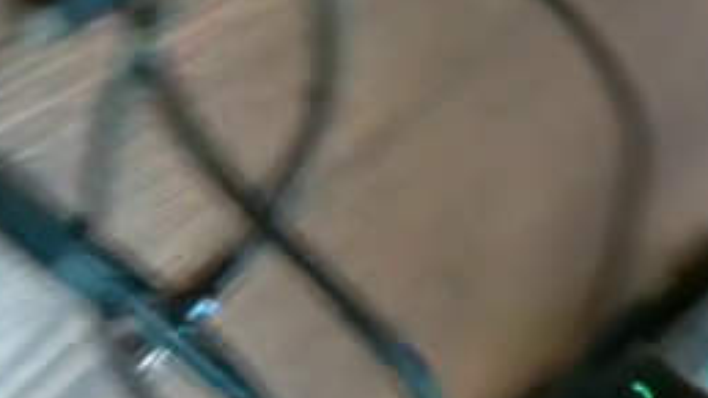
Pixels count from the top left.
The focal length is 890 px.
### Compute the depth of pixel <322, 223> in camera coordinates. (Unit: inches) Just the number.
11.8

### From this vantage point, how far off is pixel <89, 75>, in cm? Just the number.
21.9

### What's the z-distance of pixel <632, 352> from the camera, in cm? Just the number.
46.3

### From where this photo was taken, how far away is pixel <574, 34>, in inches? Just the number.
14.1

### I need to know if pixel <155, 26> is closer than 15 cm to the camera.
No.

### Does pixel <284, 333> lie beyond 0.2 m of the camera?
Yes.

